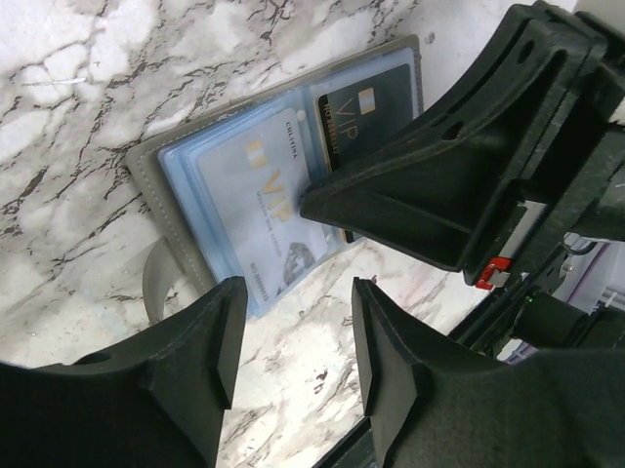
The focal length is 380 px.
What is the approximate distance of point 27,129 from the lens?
0.13 m

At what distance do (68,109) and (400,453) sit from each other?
14.4 cm

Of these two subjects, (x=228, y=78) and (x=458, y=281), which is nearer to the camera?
(x=228, y=78)

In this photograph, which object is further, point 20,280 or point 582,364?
point 20,280

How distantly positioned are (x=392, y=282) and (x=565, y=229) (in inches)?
6.06

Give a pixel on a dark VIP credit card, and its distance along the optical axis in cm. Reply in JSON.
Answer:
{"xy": [356, 107], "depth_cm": 18.4}

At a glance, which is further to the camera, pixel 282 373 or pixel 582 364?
pixel 282 373

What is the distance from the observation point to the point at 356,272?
0.841 feet

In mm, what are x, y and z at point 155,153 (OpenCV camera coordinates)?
(-63, -34, 150)

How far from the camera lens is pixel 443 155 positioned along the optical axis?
0.505ft

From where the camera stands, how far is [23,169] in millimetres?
129

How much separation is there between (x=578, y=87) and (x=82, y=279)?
0.19 m

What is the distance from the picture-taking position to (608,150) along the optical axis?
0.12 metres

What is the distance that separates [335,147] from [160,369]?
14.4 centimetres

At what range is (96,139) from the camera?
5.44 inches

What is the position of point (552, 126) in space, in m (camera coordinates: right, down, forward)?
(0.079, -0.037, 0.126)

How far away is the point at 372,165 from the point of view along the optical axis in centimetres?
16.6

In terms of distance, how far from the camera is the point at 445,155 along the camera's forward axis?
0.15m

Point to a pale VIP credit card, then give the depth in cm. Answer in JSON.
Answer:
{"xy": [264, 210], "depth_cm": 17.9}
